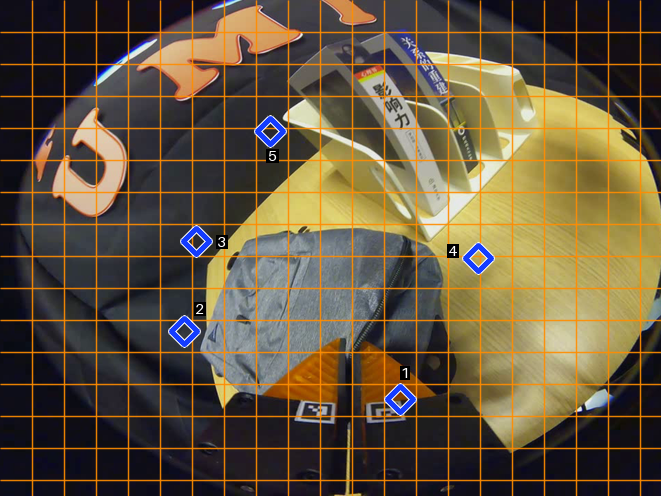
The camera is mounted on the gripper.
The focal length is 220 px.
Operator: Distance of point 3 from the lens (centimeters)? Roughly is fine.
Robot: Around 58 cm.
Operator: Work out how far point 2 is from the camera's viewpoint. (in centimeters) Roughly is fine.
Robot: It's 62 cm away.
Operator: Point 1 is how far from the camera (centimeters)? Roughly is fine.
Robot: Somewhere near 7 cm.
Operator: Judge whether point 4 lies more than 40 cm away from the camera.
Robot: no
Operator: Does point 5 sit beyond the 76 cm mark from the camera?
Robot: no
